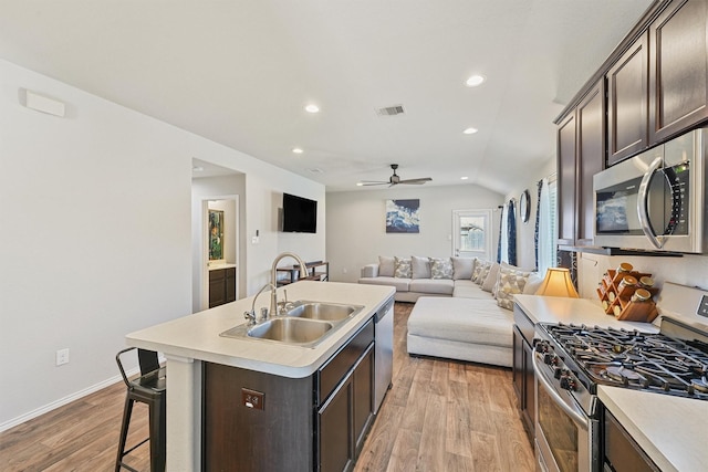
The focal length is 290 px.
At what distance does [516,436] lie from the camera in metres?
1.99

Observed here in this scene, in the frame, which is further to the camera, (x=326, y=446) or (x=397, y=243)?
(x=397, y=243)

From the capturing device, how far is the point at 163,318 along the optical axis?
3135mm

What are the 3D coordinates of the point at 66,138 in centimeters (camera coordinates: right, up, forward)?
(-234, 80, 238)

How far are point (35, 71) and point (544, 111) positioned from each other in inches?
161

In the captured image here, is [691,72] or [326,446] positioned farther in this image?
[326,446]

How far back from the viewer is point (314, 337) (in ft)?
5.61

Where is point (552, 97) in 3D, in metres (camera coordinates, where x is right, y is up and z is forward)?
(1.58, 1.10, 2.31)

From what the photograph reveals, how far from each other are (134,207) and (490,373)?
3.90 metres

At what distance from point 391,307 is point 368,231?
5339mm

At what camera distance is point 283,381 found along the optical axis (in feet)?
3.87

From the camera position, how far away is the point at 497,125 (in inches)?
126

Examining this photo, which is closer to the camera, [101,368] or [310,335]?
[310,335]

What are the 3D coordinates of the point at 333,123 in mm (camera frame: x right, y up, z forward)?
(-223, 1232, 3178)

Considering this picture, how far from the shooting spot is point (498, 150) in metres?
4.02

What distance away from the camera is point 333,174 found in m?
5.77

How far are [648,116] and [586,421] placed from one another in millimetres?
1211

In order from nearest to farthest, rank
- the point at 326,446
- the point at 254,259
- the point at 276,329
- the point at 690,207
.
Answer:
1. the point at 690,207
2. the point at 326,446
3. the point at 276,329
4. the point at 254,259

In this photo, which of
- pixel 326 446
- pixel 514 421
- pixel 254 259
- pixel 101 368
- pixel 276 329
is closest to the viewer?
pixel 326 446

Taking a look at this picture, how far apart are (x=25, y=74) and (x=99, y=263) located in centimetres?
151

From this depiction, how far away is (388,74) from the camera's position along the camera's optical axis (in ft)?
7.26

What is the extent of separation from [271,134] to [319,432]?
3.21 meters

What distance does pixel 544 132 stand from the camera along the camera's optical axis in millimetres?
2910
